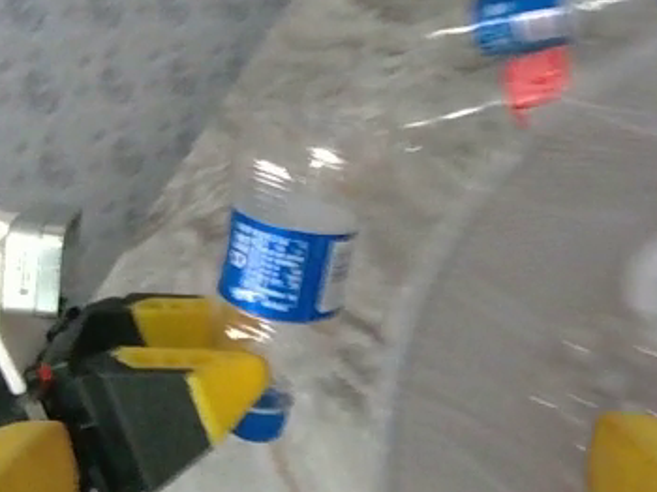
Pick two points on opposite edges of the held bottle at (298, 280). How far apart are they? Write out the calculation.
Actual span ≈ 5.3 cm
Opposite edges: (221, 270), (342, 286)
Span in the image = √((342 - 221)² + (286 - 270)²) = 122 px
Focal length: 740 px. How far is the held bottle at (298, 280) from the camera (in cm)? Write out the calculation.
Distance from the camera = focal length · actual span / span in the image = 740 · 5.3 / 122 = 32.1 cm
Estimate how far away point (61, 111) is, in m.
0.79
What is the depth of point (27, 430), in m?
0.09
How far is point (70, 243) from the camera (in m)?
0.32
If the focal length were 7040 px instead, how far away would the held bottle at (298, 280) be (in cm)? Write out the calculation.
Distance from the camera = focal length · actual span / span in the image = 7040 · 5.3 / 122 = 305.8 cm
